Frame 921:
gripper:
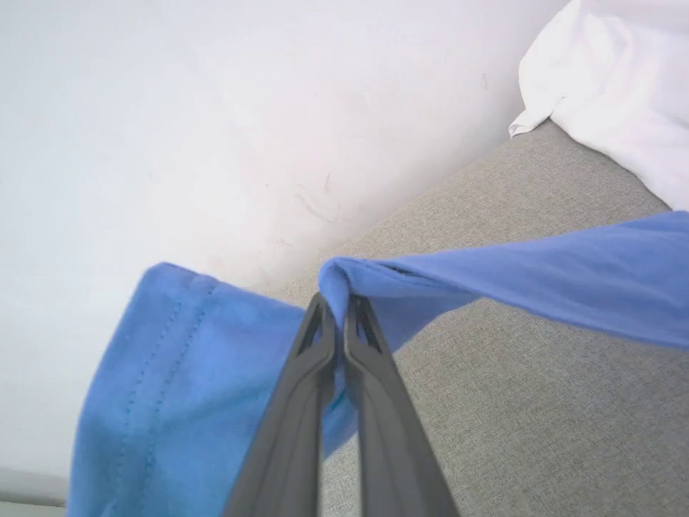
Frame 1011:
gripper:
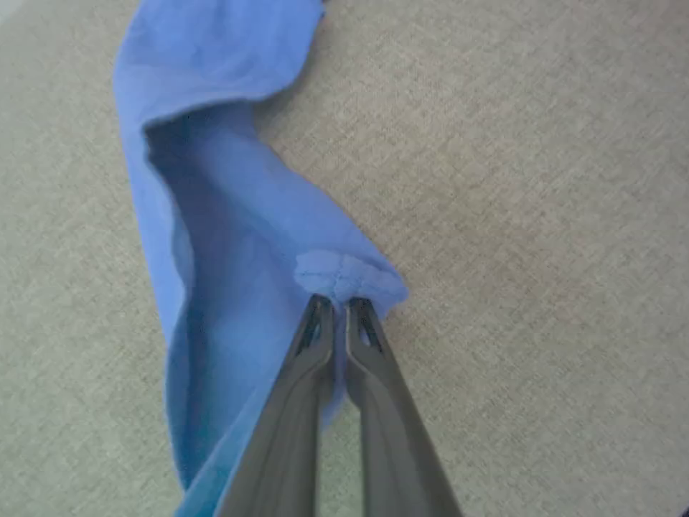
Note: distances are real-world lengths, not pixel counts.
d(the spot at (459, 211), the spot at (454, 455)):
75mm
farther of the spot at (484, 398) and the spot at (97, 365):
the spot at (97, 365)
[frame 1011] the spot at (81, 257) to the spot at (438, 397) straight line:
145mm
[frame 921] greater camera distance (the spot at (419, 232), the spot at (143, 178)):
the spot at (143, 178)
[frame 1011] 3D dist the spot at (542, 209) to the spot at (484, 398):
63mm
